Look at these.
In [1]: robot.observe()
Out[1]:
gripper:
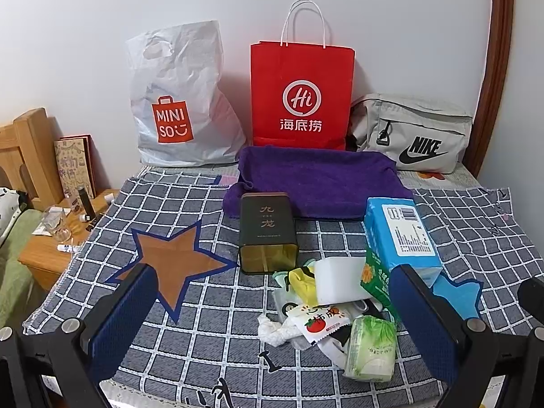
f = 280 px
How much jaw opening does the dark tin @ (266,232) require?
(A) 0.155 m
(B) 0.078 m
(B)

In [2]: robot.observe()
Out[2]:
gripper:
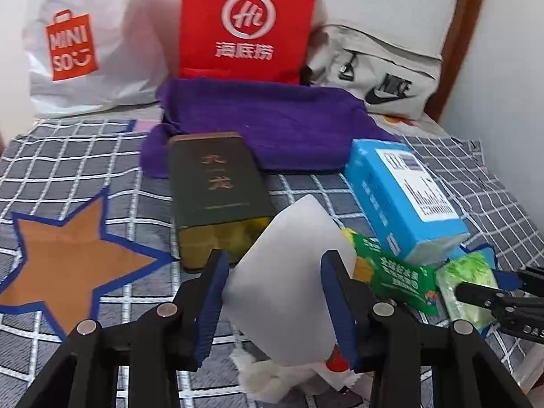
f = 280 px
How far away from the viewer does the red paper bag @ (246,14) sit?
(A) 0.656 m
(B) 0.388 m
(B)

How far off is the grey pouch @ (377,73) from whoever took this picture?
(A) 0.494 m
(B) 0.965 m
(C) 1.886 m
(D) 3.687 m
(A)

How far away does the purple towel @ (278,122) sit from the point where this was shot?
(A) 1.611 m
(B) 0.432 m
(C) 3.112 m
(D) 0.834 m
(B)

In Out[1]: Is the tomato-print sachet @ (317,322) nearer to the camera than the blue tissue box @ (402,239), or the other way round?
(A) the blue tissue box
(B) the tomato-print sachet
(B)

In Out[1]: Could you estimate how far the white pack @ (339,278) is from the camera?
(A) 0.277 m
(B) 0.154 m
(A)

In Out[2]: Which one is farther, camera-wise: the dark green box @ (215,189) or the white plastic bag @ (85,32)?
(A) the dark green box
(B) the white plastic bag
(B)

